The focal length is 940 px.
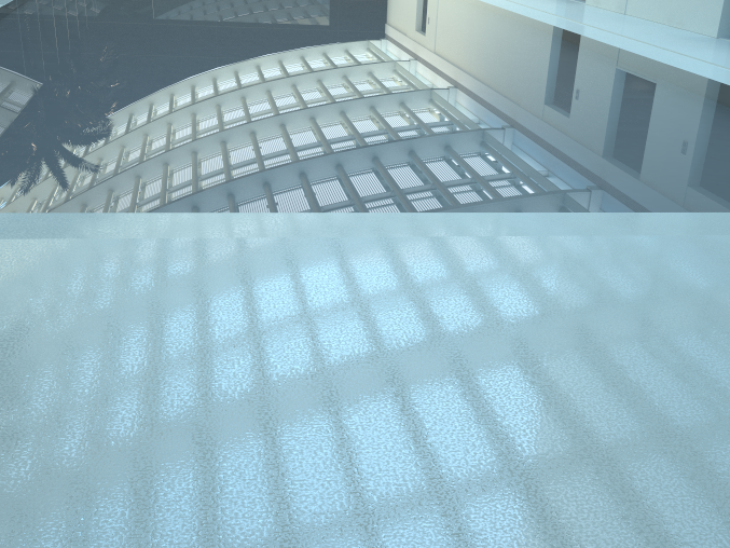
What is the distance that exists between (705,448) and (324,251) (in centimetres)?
222

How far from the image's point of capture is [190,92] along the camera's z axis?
28.8ft

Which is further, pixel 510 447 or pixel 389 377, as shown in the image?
pixel 389 377

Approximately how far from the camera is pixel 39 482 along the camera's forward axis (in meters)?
2.60

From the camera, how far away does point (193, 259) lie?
4426mm

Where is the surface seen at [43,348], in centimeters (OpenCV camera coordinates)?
(-116, 28, 344)

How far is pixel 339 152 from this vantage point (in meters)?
6.83

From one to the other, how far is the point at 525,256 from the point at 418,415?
5.99 feet

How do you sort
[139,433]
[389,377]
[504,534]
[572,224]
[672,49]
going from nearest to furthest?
[504,534]
[139,433]
[389,377]
[572,224]
[672,49]

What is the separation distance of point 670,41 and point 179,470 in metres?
13.5

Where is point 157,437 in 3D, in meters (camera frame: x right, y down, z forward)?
(-0.64, 0.50, 2.87)

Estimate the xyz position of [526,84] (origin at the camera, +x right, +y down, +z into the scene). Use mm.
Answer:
(1702, -1955, 10207)

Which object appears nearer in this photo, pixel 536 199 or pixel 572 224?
pixel 572 224

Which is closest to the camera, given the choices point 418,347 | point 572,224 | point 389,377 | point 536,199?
point 389,377

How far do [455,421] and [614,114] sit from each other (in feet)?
20.9

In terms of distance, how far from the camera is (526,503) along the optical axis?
259 centimetres

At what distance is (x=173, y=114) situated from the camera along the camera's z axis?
7.79m

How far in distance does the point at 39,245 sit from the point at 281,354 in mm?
1655

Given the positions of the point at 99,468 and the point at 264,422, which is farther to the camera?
the point at 264,422

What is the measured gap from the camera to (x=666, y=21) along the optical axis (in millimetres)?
17128

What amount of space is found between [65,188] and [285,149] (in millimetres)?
1727

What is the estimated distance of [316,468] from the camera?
2.73 meters

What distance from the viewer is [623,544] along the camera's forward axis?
2.42 m
